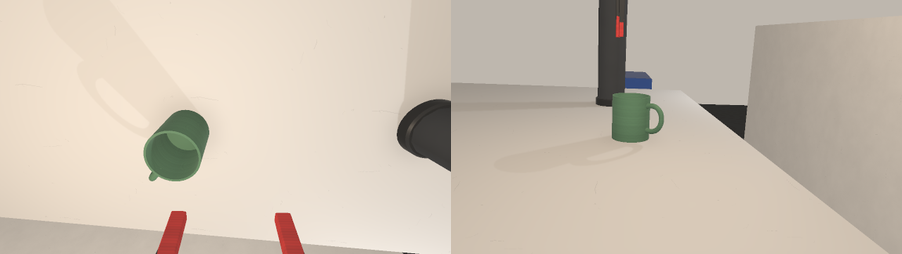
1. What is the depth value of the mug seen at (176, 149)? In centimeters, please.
33.1 centimetres
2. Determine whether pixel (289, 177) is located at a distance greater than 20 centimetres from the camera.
Yes
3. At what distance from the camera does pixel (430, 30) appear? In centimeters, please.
25.9 centimetres
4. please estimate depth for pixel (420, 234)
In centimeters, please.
38.9 centimetres
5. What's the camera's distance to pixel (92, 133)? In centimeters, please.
34.0 centimetres
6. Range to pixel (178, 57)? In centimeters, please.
28.6 centimetres
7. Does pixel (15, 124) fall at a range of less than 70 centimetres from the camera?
Yes
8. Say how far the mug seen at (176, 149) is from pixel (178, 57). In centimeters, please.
14.6 centimetres
